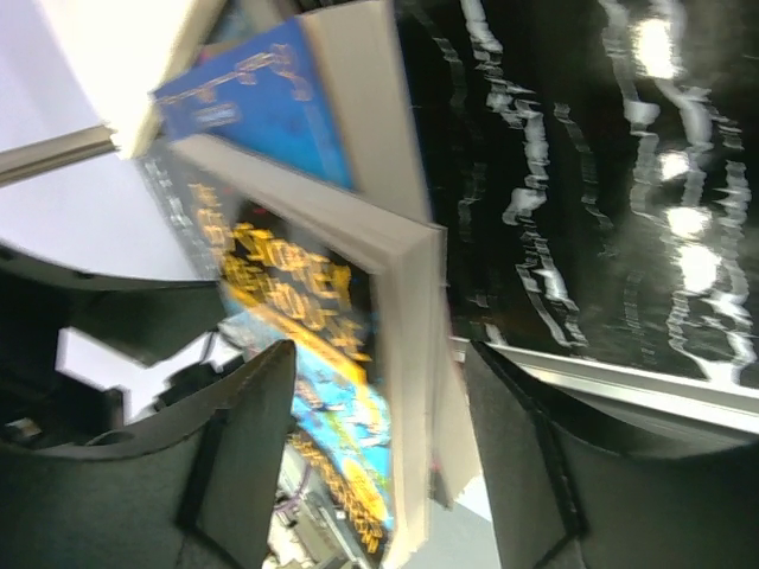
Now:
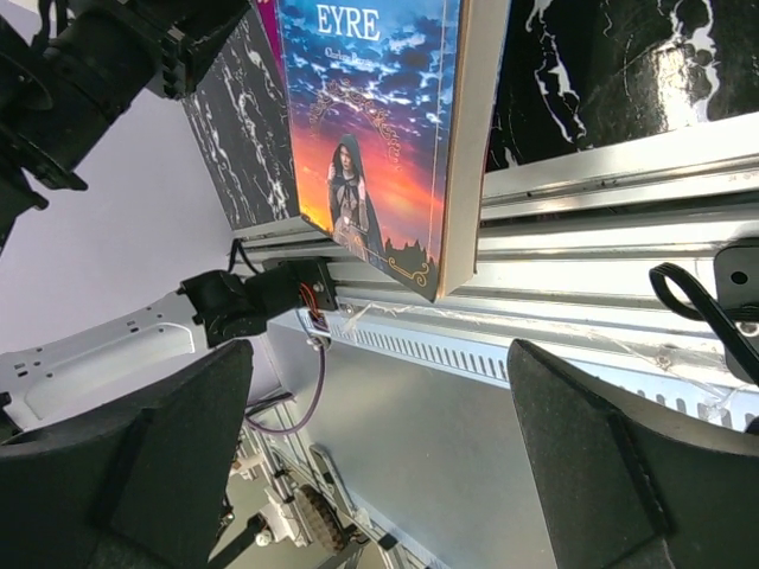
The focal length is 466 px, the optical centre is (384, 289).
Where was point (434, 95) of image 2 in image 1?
hidden
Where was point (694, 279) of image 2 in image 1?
hidden
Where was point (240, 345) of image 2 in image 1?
on the gripper
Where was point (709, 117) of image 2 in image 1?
[740, 383]
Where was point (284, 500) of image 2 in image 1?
[286, 525]
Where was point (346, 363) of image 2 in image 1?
hidden
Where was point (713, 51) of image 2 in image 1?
[740, 321]
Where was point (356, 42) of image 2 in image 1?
hidden
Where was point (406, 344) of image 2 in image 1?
hidden
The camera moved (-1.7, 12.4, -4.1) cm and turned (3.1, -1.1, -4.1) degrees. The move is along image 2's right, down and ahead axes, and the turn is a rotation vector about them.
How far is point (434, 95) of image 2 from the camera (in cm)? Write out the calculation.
In image 1: hidden, so can't triangulate
Estimated depth ≈ 21.4 cm
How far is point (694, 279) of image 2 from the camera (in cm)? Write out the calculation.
In image 1: hidden, so can't triangulate
Estimated depth ≈ 22.1 cm
